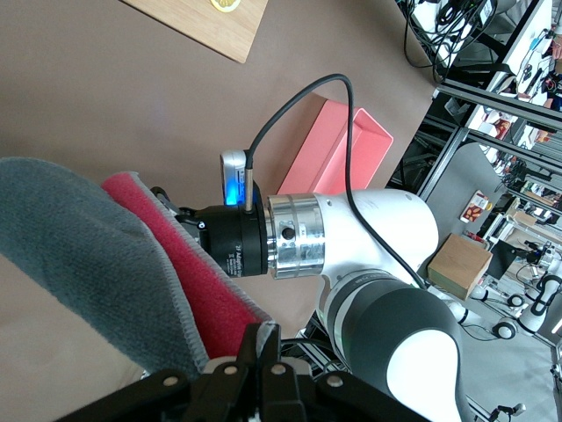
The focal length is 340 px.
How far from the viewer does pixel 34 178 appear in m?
0.227

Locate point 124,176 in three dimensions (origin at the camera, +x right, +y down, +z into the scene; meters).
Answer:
(-0.125, -0.030, 0.266)

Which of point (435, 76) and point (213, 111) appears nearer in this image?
point (213, 111)

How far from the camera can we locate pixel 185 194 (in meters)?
0.681

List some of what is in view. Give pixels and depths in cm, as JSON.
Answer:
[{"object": "cloth", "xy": [89, 247], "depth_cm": 19.7}]

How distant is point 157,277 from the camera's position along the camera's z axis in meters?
0.184

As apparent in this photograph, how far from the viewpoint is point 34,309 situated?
575 millimetres

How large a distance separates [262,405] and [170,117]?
559mm

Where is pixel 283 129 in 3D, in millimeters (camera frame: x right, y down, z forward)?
(-1, -196, 786)

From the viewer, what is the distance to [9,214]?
0.212 m

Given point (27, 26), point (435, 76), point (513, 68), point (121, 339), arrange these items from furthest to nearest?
point (513, 68) > point (435, 76) > point (27, 26) > point (121, 339)

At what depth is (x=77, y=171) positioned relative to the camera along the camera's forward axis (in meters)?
0.512

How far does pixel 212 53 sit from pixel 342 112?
1.182ft

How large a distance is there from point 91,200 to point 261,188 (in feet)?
2.031

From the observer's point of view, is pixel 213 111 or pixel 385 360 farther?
pixel 213 111

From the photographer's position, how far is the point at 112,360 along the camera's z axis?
76.9cm

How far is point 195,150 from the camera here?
2.110 feet

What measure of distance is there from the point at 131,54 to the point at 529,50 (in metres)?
2.091
